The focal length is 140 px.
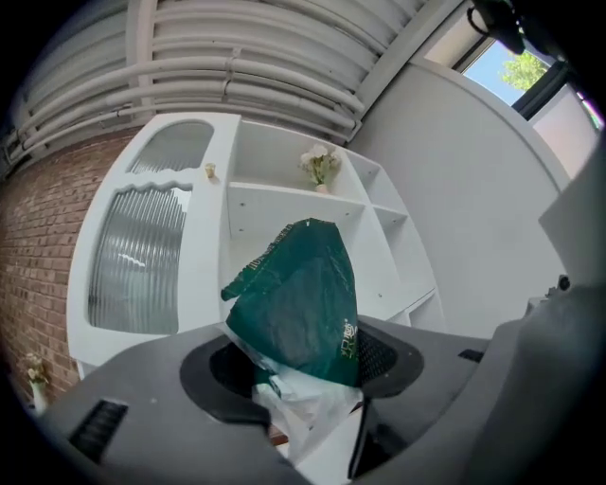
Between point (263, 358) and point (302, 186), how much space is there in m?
0.71

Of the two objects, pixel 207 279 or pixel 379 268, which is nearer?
pixel 207 279

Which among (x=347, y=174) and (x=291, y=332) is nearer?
(x=291, y=332)

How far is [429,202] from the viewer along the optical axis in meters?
0.69

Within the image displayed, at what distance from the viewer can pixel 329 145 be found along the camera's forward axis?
1.734 feet

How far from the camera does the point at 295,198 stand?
13.72 inches

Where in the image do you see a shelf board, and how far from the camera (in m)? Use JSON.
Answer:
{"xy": [294, 189], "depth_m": 0.334}

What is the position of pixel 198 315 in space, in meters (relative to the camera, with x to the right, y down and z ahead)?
(-0.142, 0.098, 0.154)

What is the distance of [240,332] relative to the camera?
0.07 metres

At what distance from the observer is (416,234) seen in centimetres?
51.8

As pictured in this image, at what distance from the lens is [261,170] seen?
1.917 feet

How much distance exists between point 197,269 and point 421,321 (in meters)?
0.77

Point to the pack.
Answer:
(297, 294)

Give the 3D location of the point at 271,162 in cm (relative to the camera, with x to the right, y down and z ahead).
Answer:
(-14.1, -34.6, 55.9)

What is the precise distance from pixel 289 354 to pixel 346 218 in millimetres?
462

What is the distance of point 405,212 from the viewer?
0.56 meters

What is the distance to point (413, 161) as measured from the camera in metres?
0.76

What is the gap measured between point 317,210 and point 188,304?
0.37 metres
